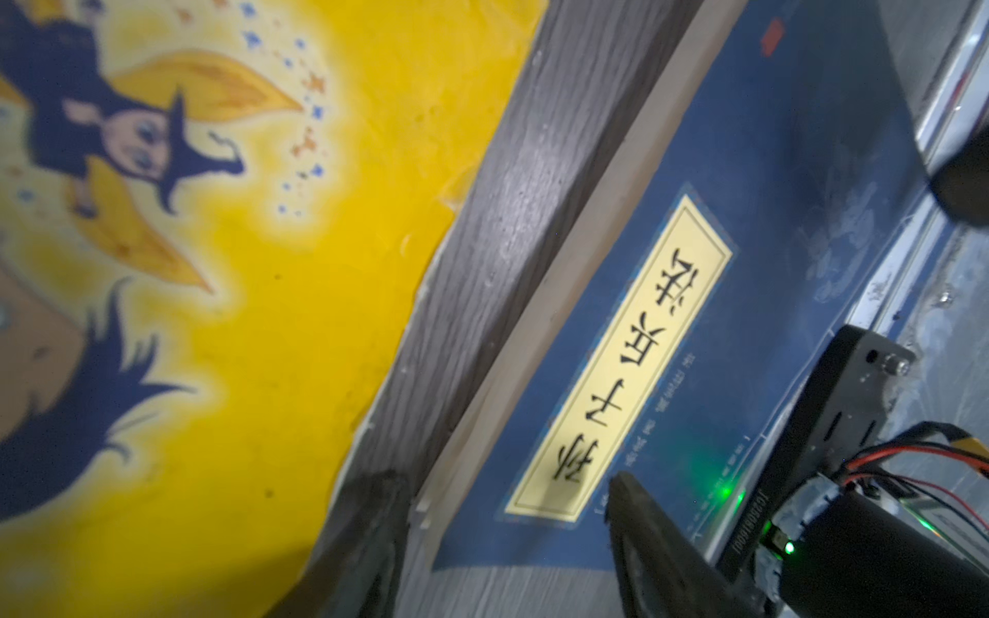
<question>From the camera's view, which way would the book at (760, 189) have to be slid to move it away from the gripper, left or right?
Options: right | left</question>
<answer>right</answer>
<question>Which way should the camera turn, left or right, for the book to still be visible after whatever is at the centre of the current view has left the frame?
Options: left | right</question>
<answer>right</answer>
